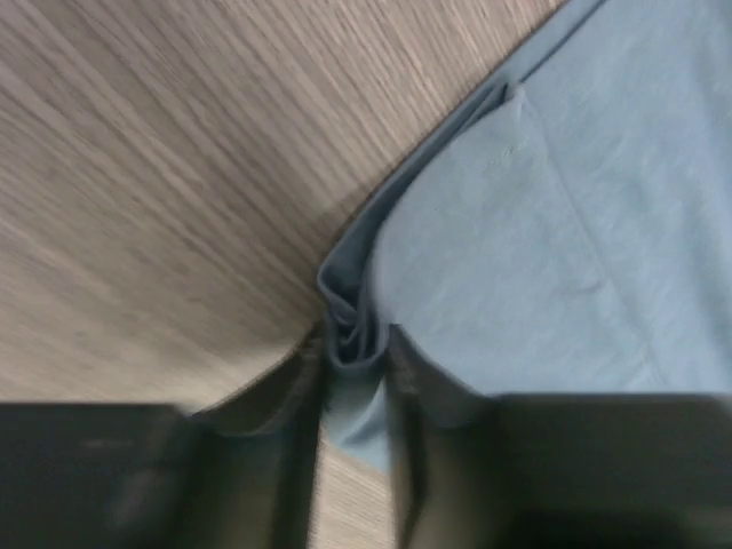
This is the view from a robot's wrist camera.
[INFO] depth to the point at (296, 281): 14.0 centimetres
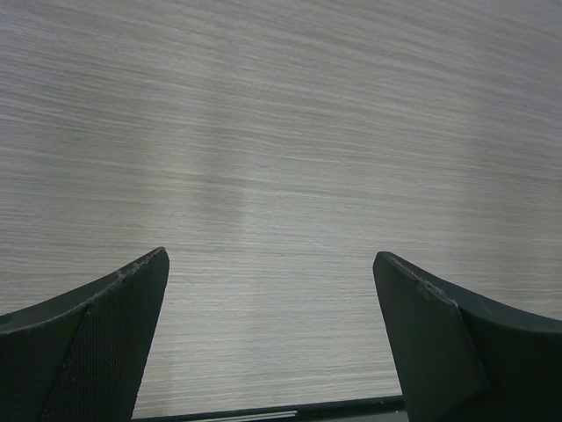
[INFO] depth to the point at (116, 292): 9.9 centimetres
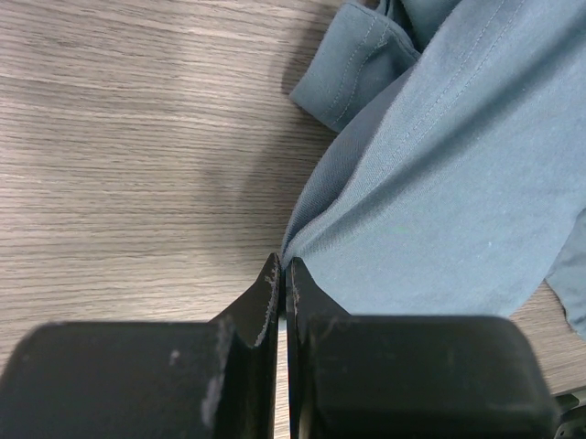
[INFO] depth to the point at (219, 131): 16.3 centimetres
